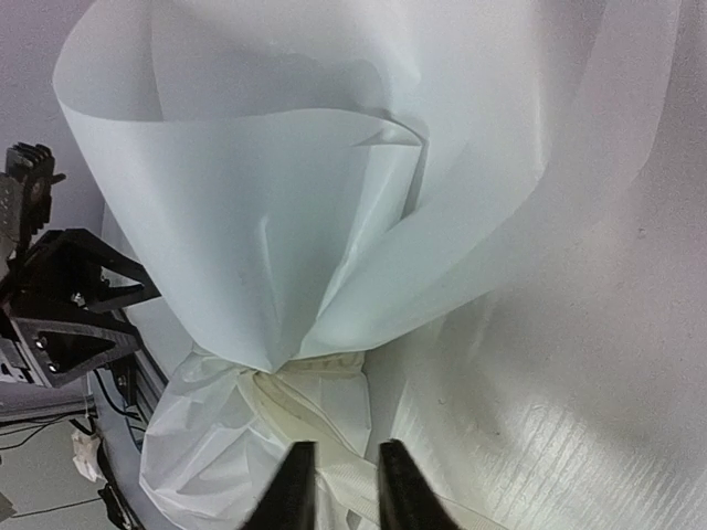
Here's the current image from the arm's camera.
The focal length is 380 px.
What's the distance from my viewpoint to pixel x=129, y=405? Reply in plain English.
Pixel x=129, y=405 is at a depth of 0.389 metres.
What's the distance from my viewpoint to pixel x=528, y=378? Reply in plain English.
The estimated depth of pixel x=528, y=378 from the camera is 0.125 metres.
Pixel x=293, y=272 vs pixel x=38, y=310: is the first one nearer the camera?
Yes.
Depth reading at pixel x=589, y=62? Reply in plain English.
The z-distance from the camera to pixel x=589, y=62 is 0.101 metres.
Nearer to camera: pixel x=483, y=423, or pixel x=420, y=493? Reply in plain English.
Looking at pixel x=483, y=423 and pixel x=420, y=493, what sits nearer the lens is pixel x=420, y=493.
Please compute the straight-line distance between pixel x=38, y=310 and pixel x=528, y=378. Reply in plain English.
The distance of pixel x=38, y=310 from pixel x=528, y=378 is about 0.247 metres.
